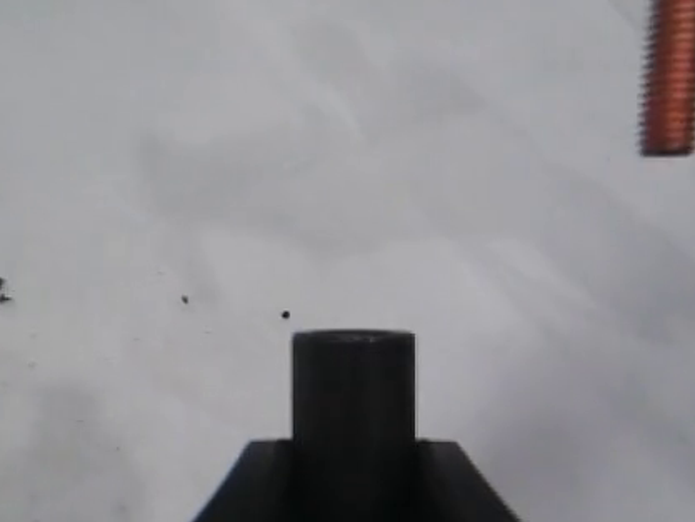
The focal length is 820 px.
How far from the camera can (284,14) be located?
430mm

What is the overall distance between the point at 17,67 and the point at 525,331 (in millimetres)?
237

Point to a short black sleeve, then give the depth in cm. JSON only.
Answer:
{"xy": [355, 454], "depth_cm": 10.5}

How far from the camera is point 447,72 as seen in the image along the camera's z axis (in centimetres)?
46.8

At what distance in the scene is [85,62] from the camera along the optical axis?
0.34m

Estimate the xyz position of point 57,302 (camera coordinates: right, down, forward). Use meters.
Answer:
(-0.095, 0.014, 0.269)

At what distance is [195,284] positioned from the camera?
299mm

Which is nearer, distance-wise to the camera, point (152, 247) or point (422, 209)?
point (152, 247)

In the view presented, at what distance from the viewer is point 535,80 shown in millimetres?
509

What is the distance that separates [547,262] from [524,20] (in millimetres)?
219

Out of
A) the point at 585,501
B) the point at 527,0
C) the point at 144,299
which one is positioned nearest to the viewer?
the point at 144,299

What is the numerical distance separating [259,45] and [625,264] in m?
0.22

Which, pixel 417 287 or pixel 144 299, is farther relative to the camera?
pixel 417 287

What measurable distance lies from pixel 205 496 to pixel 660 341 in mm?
250

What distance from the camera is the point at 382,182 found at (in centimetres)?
38.3

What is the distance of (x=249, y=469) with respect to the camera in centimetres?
10.4

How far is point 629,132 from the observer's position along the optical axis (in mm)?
521

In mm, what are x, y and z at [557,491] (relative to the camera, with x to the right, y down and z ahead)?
(81, 89, 316)
